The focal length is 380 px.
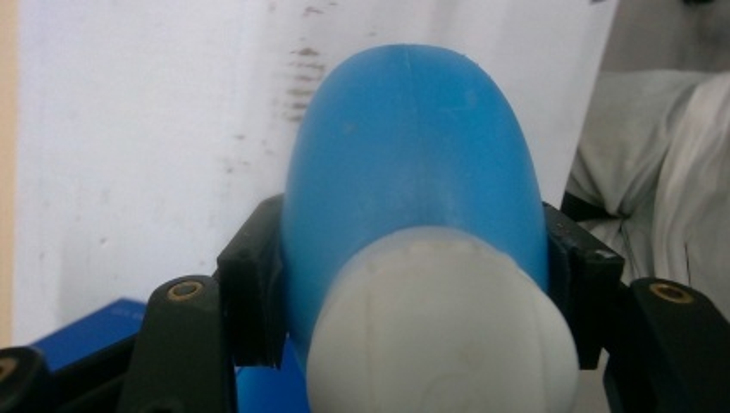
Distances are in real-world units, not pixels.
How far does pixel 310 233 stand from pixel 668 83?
50.6cm

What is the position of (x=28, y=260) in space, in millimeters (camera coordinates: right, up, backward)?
(-337, -54, -371)

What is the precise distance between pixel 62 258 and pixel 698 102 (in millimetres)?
677

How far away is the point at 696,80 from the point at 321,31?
0.419m

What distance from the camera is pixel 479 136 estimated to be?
3.25 inches

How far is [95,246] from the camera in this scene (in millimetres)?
362

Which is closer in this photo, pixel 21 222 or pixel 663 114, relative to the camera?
pixel 21 222

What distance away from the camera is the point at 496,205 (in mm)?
77

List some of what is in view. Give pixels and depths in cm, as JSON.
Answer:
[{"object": "white cap", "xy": [438, 331], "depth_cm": 5.4}]

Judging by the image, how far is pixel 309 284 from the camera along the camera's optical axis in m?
0.079

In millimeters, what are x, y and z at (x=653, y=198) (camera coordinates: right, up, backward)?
(347, 10, -446)

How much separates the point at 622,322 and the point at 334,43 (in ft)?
0.984

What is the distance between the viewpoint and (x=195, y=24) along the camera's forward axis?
0.320 metres

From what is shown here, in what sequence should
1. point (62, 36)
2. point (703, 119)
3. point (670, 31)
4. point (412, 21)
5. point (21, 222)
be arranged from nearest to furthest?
1. point (412, 21)
2. point (62, 36)
3. point (21, 222)
4. point (703, 119)
5. point (670, 31)

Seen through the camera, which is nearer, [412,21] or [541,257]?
[541,257]

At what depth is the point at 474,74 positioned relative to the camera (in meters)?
0.094

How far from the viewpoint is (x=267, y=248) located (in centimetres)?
8.1

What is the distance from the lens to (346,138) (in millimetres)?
84
